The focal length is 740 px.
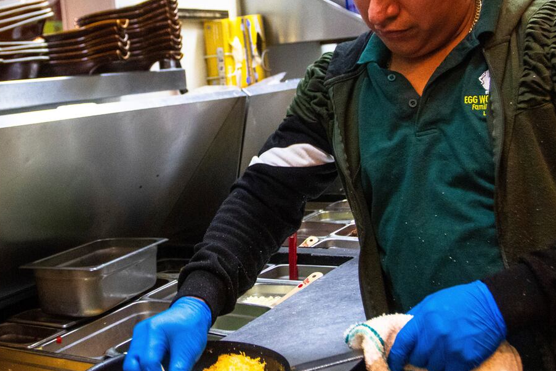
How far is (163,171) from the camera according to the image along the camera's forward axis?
7.05ft

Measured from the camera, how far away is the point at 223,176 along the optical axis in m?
2.42

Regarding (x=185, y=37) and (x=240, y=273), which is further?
(x=185, y=37)

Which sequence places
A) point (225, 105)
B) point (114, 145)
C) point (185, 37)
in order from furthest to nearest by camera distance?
1. point (185, 37)
2. point (225, 105)
3. point (114, 145)

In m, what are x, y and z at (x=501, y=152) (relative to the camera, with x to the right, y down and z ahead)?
(0.33, -0.05, 1.12)

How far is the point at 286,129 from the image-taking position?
142 cm

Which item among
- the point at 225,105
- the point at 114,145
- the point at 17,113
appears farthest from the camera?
the point at 225,105

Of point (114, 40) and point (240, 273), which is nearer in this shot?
point (240, 273)

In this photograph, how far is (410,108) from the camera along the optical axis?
1.23 meters

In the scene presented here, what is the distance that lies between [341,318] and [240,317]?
0.53m

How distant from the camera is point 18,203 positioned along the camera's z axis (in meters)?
1.67

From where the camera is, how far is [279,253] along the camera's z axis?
241 centimetres

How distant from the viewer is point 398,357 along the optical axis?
3.52 feet

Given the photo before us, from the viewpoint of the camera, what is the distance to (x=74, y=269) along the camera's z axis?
1.78 meters

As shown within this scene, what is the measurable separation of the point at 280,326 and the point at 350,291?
298mm

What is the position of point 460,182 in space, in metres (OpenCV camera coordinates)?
(0.28, -0.01, 1.18)

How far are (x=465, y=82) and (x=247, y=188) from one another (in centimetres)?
44

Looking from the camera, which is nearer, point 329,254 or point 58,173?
point 58,173

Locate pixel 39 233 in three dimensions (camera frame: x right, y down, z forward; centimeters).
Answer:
(-60, 12, 183)

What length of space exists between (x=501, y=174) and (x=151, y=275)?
1141 millimetres

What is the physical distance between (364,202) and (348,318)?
1.36 ft

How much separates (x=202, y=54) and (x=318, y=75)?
219cm

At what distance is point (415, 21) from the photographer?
3.77ft
